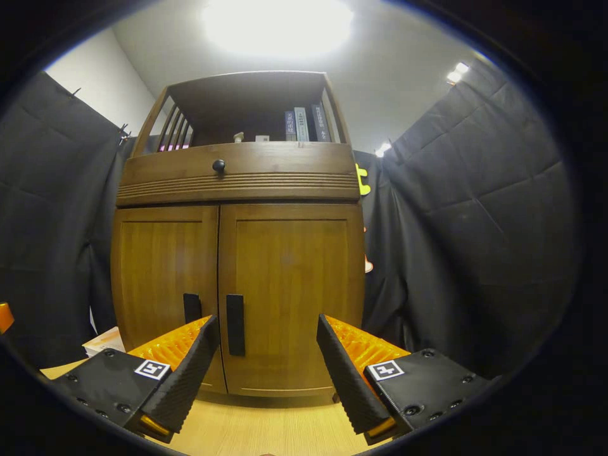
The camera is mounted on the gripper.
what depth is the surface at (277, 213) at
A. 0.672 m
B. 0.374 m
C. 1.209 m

B

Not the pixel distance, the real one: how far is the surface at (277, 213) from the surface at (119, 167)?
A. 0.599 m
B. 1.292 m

B

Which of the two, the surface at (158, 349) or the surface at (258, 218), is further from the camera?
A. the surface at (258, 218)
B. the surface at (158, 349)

A

